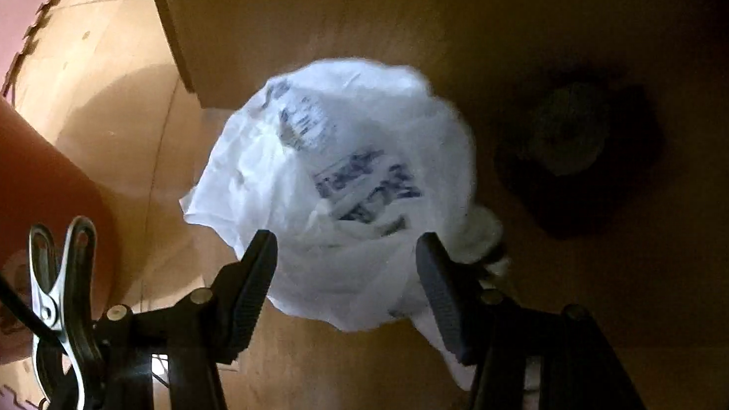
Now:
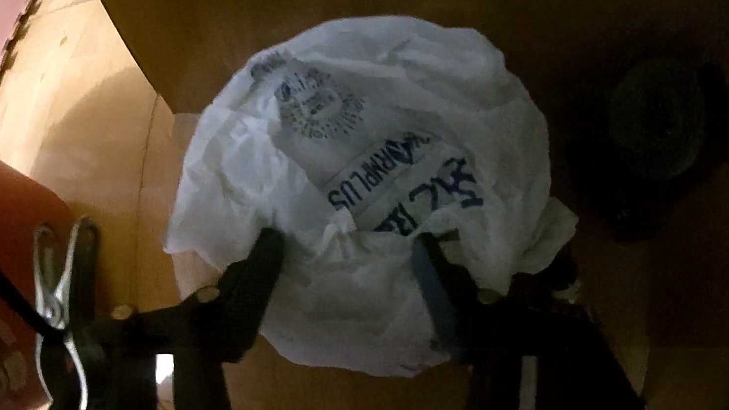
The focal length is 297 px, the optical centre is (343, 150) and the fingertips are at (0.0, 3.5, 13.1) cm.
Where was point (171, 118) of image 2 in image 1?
[199, 112]
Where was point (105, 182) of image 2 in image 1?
[122, 164]
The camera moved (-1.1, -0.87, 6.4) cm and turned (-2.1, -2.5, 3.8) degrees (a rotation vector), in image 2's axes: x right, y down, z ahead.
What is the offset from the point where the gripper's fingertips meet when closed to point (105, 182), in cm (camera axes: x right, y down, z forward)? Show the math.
Match in image 1: (122, 164)
Lens distortion: too large to triangulate
Estimated depth ≈ 21.1 cm
Right of the camera ≈ -22.2 cm
Down from the camera ≈ 3.0 cm
From the fingertips = (right, down, depth) − fingertips = (-22.2, 3.0, 21.1) − (0.0, 3.5, 13.1) = (-22.2, -0.5, 8.0) cm
If I closed now, would that point be between the fingertips? no
